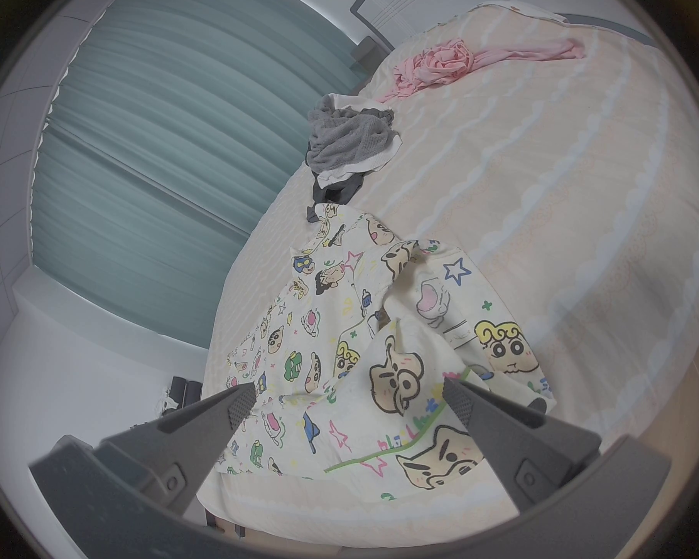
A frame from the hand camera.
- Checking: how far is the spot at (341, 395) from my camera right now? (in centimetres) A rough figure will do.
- It's about 14 cm away.
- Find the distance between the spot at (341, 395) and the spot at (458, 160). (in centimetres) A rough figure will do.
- Estimated: 29 cm.
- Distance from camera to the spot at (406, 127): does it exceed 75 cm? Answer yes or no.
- No
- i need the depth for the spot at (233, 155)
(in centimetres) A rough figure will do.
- Approximately 115 cm.
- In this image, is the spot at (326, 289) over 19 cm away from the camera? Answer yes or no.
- Yes
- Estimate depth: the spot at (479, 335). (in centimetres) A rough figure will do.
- Its depth is about 13 cm.
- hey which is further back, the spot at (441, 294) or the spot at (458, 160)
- The spot at (458, 160) sits farther back.
